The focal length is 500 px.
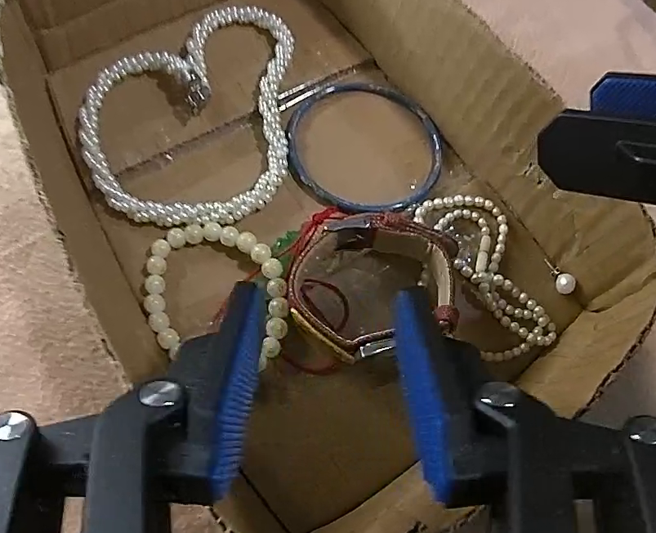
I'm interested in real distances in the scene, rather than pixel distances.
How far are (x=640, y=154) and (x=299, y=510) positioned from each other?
15.4 cm

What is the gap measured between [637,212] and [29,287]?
24.0 cm

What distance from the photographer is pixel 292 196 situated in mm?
209

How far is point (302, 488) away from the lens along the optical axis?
16.9 cm

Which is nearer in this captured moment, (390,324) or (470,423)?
(470,423)

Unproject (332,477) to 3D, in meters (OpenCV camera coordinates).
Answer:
(0.002, 0.077, 0.172)

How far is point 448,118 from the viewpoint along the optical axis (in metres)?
0.220

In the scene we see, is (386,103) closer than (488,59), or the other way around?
(488,59)

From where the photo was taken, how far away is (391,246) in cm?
19.4

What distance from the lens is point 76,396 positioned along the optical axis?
0.173 m

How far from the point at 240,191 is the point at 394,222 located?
6.6 cm

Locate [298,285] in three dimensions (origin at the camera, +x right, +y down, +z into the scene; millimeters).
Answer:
(-11, 7, 184)

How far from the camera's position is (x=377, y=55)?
0.236 metres

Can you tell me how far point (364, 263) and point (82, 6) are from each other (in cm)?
18.1

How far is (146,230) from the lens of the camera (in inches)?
7.67

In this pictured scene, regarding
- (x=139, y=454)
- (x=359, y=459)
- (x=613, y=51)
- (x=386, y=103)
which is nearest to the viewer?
(x=139, y=454)

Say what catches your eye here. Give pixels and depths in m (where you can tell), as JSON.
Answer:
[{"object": "thin pearl strand", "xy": [496, 275]}, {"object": "box", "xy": [496, 64], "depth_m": 0.183}]

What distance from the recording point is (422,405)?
8.7cm
